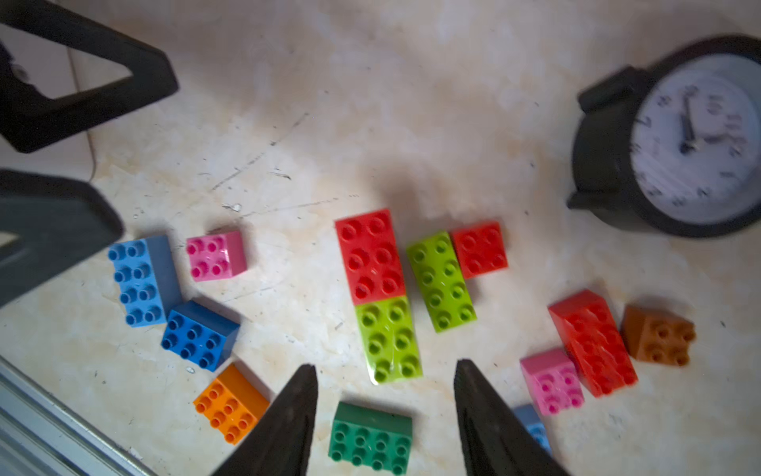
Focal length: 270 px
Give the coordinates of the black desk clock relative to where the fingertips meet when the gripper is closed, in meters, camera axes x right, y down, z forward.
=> [0.181, -0.104, 0.067]
